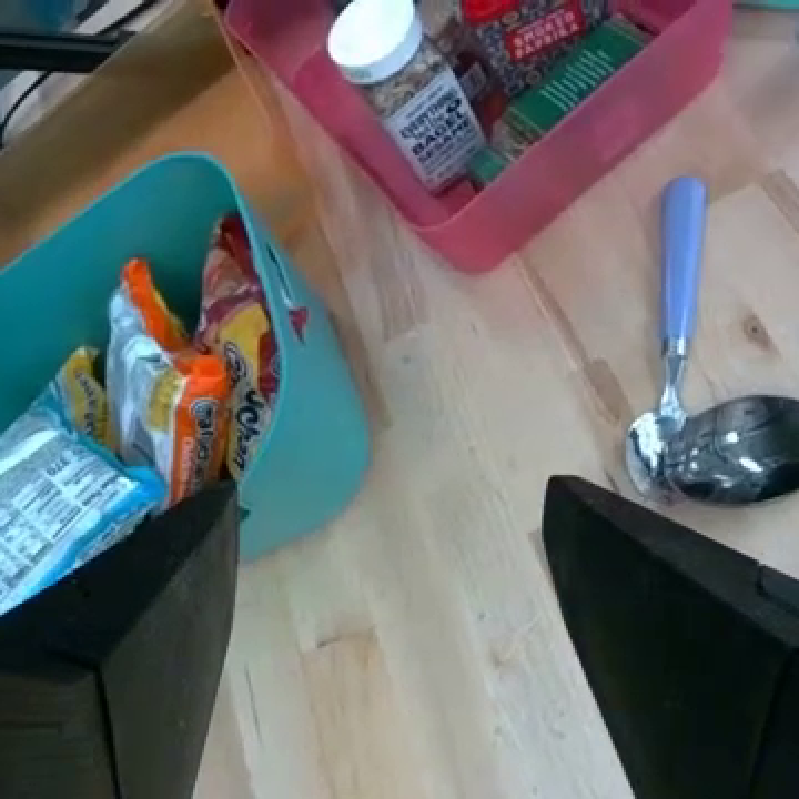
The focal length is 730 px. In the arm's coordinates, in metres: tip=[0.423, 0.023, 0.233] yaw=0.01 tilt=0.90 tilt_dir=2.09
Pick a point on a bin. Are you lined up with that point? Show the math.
Bin: pixel (296, 422)
Where the gripper would land if it went straight down: (662, 630)
Gap right in the picture ≈ -0.111 m
Gap up in the picture ≈ 0.078 m
Picture right, in the arm's axes = (cos(yaw), sin(yaw)) = (cos(0.01), sin(0.01)) = (1.000, 0.010)
Picture up, in the arm's axes = (-sin(yaw), cos(yaw)) = (-0.010, 1.000)
Move = gap right × picture right + gap up × picture up = -0.111 × (1.000, 0.010) + 0.078 × (-0.010, 1.000) = (-0.112, 0.077) m
Goal = tip + move = (0.423, 0.023) + (-0.112, 0.077) = (0.311, 0.100) m
Distance to move = √((-0.112)² + 0.077²) = 0.136 m
Lined up (within 0.02 m)? 0.136 ≥ 0.02, so no
